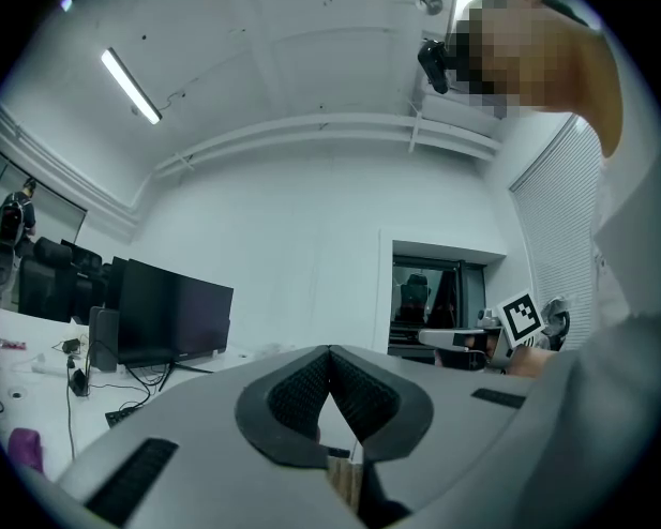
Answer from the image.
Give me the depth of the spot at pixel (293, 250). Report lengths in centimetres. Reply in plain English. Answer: From where the picture was taken, the spot at pixel (293, 250) is about 135.8 centimeters away.
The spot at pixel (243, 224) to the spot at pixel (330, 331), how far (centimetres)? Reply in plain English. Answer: The distance from the spot at pixel (243, 224) to the spot at pixel (330, 331) is 133.8 centimeters.
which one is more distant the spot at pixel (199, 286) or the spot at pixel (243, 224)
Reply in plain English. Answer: Checking the spot at pixel (199, 286) against the spot at pixel (243, 224), the farther from the camera turns out to be the spot at pixel (243, 224).
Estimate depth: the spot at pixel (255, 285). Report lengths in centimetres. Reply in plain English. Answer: The spot at pixel (255, 285) lies at roughly 131.5 centimeters from the camera.
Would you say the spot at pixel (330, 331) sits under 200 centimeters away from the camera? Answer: Yes
